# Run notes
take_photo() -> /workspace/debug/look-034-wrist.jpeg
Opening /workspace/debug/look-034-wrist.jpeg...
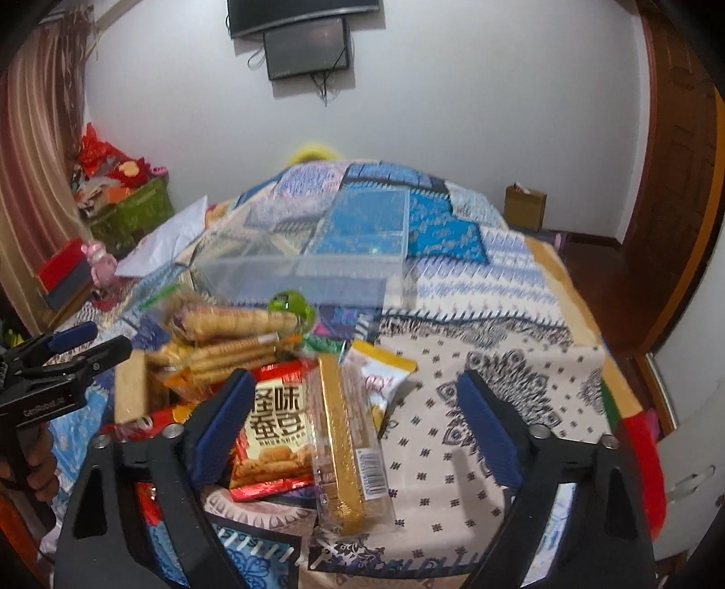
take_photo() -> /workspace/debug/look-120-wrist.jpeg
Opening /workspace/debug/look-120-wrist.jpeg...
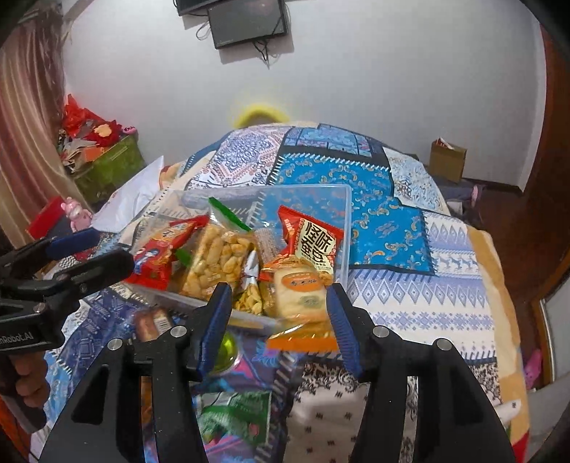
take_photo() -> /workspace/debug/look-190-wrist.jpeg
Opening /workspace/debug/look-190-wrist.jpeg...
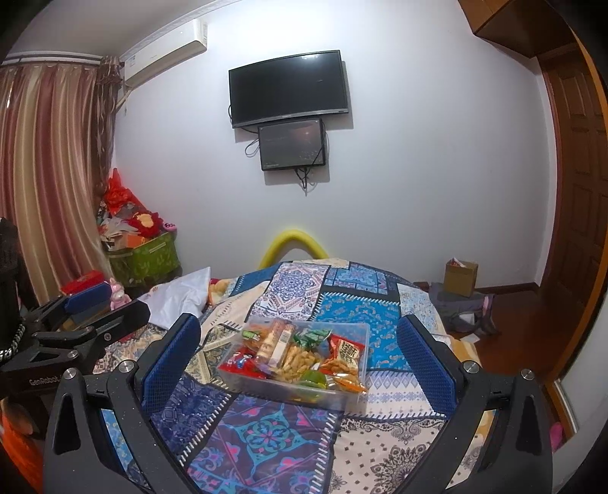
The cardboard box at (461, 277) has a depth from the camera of 43.7 inches.
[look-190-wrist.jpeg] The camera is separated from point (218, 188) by 60.4 inches.
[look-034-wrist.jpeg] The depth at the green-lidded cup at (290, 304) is 10.9 inches.
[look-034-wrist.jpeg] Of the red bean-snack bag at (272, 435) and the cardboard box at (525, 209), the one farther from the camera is the cardboard box.
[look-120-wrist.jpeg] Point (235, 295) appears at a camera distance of 8.2 inches.
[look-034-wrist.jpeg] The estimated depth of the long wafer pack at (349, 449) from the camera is 5.5 inches.
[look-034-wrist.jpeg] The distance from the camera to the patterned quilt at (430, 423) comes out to 7.2 inches.
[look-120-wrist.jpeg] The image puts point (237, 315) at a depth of 6.3 inches.
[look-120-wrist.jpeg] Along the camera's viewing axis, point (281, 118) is 47.1 inches out.
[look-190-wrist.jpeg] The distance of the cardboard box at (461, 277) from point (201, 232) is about 70.4 inches.
